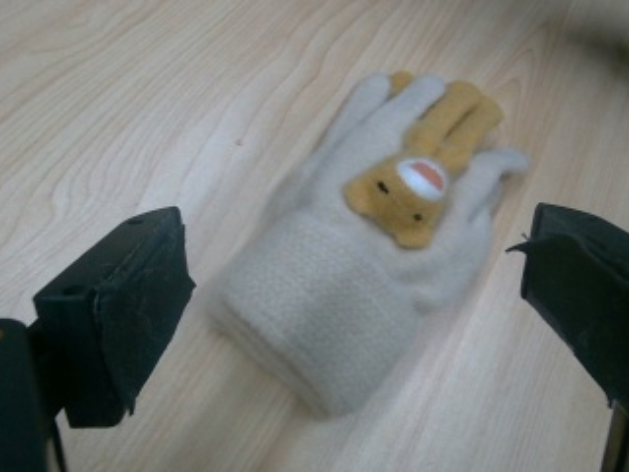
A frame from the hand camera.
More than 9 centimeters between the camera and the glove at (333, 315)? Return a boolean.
true
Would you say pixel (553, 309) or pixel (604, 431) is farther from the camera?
pixel (604, 431)
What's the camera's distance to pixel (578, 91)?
about 30.1 centimeters
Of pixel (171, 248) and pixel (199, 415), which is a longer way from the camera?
pixel (199, 415)
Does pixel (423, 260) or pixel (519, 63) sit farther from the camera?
pixel (519, 63)
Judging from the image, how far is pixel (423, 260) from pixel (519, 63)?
about 21.2 centimeters
